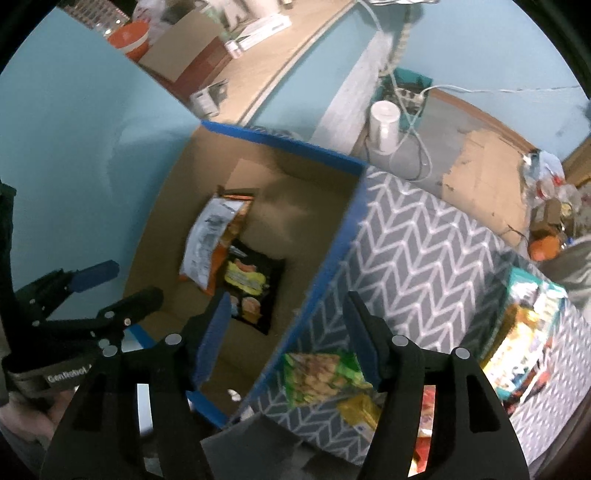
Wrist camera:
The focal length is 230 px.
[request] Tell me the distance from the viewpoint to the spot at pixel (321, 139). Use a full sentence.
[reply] From where the picture was taken, the spot at pixel (321, 139) is about 27.7 inches away.
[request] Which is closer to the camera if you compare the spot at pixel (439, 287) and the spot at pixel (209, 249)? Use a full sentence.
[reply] For the spot at pixel (439, 287) versus the spot at pixel (209, 249), closer to the camera is the spot at pixel (439, 287).
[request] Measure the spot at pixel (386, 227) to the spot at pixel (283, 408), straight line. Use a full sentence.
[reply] The segment joining the spot at pixel (386, 227) and the spot at pixel (283, 408) has a length of 11.6 inches.
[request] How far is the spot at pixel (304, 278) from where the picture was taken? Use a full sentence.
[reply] The z-distance from the camera to the spot at pixel (304, 278) is 11.4 inches.
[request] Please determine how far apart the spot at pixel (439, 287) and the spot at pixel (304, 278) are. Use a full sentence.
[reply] From the spot at pixel (439, 287) to the spot at pixel (304, 278) it is 7.0 inches.
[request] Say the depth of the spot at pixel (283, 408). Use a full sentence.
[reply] Looking through the camera, the spot at pixel (283, 408) is about 10.5 inches away.
